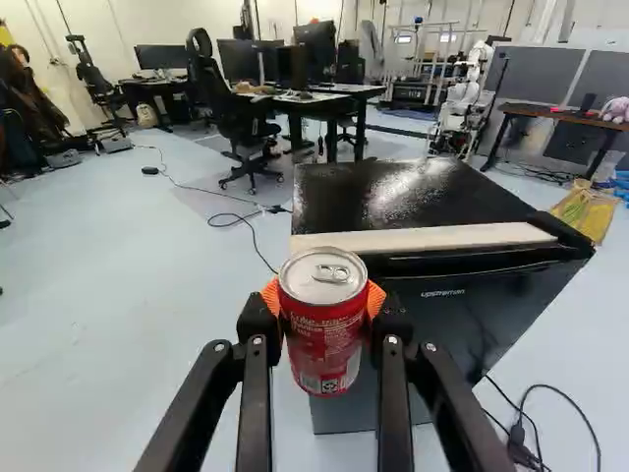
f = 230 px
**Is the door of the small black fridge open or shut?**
The fridge door is shut.

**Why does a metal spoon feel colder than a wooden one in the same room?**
Metal conducts heat away from your hand faster than wood does.

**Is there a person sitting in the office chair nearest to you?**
No, it's empty.

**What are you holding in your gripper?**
A red drink can.

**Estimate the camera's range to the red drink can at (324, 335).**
13.9 cm

